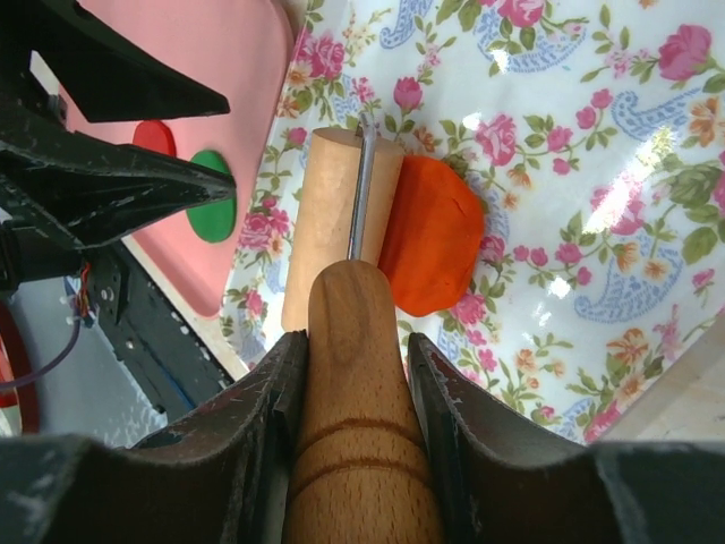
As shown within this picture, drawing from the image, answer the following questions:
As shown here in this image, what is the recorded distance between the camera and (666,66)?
15.3 cm

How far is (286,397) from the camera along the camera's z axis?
3.74 inches

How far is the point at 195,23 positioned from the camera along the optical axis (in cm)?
32.1

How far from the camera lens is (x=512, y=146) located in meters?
0.19

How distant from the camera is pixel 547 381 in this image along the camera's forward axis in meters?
0.20

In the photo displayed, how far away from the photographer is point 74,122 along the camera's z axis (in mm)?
451

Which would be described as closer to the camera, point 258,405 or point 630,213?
point 258,405

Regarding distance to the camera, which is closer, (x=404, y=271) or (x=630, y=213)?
(x=630, y=213)

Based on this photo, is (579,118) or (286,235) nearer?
(579,118)

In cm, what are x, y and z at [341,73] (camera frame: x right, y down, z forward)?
(-1.0, -9.9, 24.6)

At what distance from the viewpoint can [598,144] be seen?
0.559 feet

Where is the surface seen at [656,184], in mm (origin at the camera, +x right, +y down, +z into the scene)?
(99, -29, 160)

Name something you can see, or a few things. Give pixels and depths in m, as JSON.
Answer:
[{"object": "wooden roller", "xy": [331, 215], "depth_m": 0.203}, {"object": "dough", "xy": [438, 232], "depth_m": 0.211}, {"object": "glossy mat", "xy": [631, 170], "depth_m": 0.165}]

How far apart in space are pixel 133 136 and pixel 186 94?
16.8cm

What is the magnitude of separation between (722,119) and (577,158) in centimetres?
4.4

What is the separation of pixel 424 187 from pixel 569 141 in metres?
0.06

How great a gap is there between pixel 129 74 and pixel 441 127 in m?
0.16

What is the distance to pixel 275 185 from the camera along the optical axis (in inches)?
11.32
